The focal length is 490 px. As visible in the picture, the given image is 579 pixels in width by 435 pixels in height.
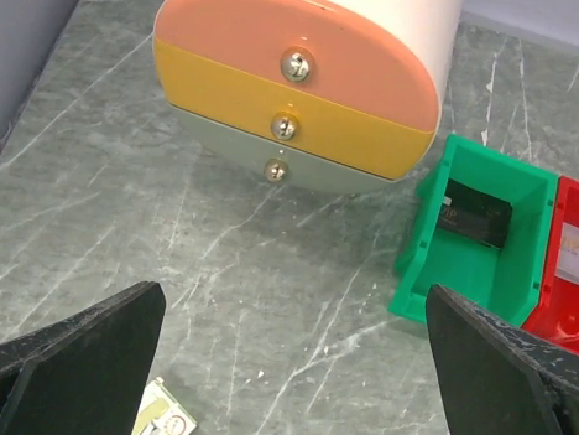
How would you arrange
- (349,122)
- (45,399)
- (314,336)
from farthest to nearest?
(314,336) → (349,122) → (45,399)

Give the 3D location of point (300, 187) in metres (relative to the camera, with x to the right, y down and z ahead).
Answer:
(0.012, -0.032, 0.528)

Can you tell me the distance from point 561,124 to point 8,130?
64.8 centimetres

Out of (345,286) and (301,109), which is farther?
(345,286)

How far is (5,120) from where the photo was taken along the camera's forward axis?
535 millimetres

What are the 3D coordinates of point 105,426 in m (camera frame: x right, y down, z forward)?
(-0.043, 0.050, 0.114)

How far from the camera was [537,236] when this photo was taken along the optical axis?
0.452m

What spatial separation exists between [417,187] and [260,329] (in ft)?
0.767

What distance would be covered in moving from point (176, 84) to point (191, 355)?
24.4cm

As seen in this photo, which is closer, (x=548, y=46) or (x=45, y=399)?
(x=45, y=399)

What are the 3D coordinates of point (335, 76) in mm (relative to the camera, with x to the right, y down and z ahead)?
(32, -97, 336)

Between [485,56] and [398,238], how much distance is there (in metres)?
0.285

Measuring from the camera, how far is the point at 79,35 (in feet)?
1.867

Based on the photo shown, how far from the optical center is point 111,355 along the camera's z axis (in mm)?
118

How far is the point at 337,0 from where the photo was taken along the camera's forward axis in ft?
0.944

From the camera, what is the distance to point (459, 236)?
519 mm

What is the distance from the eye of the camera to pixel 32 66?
22.02 inches

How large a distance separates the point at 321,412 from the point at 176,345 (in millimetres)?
151

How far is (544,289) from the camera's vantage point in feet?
1.422

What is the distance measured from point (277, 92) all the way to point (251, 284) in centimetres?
20.1

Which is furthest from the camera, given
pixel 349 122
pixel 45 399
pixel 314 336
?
pixel 314 336

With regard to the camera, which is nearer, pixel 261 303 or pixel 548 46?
pixel 261 303

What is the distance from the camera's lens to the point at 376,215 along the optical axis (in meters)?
0.526
